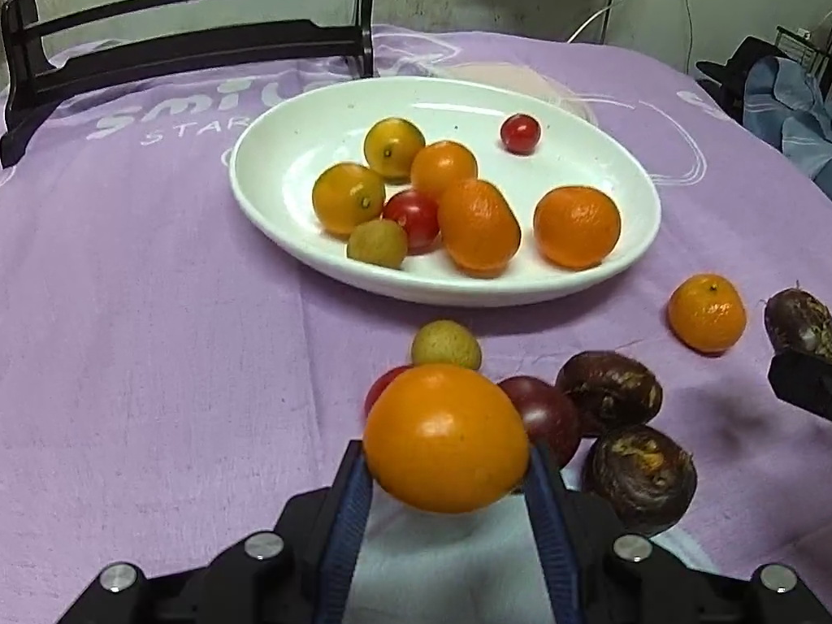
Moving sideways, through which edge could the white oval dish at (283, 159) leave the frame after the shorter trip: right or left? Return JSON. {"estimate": "left"}
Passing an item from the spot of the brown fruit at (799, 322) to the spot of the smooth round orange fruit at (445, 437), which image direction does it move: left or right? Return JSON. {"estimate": "left"}
